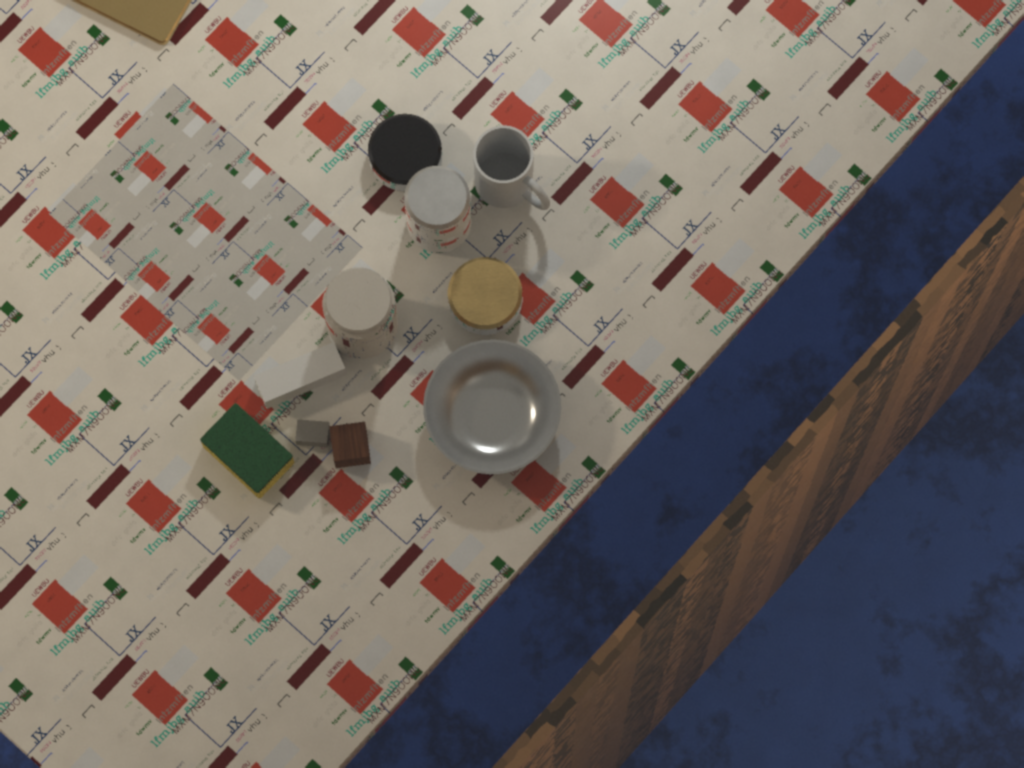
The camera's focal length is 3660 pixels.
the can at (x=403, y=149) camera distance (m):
4.2
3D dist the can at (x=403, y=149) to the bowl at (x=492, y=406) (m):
0.3
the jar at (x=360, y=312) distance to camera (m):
4.1
